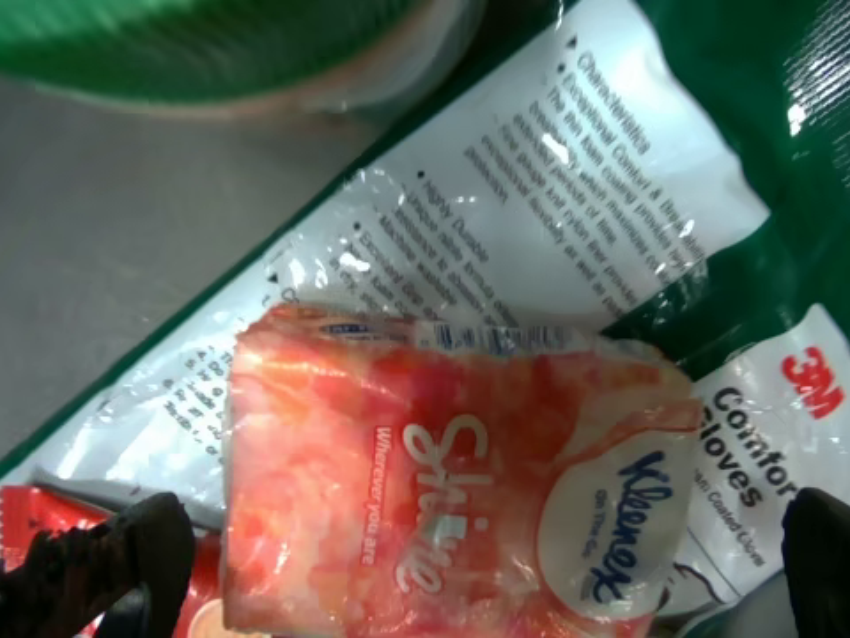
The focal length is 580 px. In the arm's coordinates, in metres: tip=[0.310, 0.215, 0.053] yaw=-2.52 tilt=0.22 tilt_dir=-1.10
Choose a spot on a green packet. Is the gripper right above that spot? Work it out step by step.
Green packet: pixel (698, 185)
Spot straight below the gripper: (485, 523)
Offset right in the image ≈ 0.038 m
Offset up in the image ≈ 0.055 m
Image right, in the arm's axes = (cos(yaw), sin(yaw)) = (cos(-2.52), sin(-2.52)) = (-0.813, -0.582)
Image up, in the arm's axes = (-sin(yaw), cos(yaw)) = (0.582, -0.813)
Move = offset right * image right + offset up * image up = 0.038 * (-0.813, -0.582) + 0.055 * (0.582, -0.813) = (0.001, -0.067) m
Goal = tip + move = (0.310, 0.215) + (0.001, -0.067) = (0.311, 0.148) m
Length of the move = sqrt(0.001^2 + (-0.067)^2) = 0.067 m
Lined up (within 0.02 m)? 0.067 >= 0.02, so no
